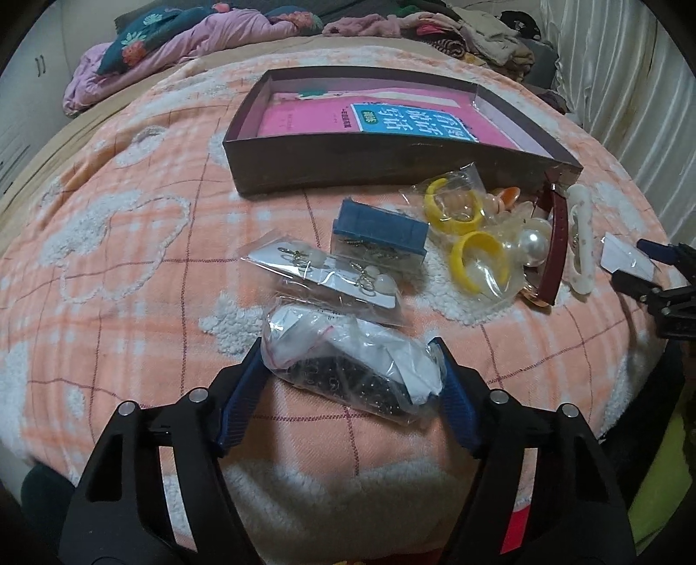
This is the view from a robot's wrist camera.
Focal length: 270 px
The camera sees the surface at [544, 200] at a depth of 14.8 cm.
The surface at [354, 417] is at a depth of 10.2 cm.
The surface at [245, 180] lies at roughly 15.4 cm from the camera.
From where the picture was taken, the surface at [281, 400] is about 10.4 cm away.
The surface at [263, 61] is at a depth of 47.8 cm.
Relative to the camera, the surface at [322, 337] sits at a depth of 9.5 cm.
